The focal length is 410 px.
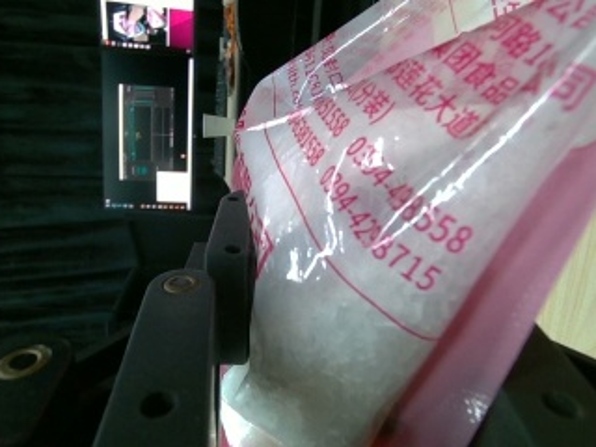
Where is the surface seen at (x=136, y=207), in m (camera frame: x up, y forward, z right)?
(0.075, 1.877, -0.763)

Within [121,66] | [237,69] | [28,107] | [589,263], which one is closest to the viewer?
[589,263]

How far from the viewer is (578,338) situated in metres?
0.256

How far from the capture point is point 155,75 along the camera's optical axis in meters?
1.783

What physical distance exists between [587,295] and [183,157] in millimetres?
1774

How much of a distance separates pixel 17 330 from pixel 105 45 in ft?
5.410

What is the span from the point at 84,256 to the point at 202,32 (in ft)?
4.410

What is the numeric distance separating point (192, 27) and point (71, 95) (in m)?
0.767

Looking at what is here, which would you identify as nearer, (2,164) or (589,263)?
(589,263)

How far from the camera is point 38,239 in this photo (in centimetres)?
213.6

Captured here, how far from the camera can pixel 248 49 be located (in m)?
1.157

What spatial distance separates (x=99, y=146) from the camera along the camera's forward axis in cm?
207.8

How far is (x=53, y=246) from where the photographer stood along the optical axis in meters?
2.156

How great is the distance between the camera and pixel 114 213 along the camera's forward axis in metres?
1.874

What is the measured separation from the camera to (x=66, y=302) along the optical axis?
221.9 centimetres

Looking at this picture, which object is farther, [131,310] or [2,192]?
[2,192]

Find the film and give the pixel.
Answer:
(332, 280)

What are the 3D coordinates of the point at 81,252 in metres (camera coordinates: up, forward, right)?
(-0.160, 2.181, -1.204)
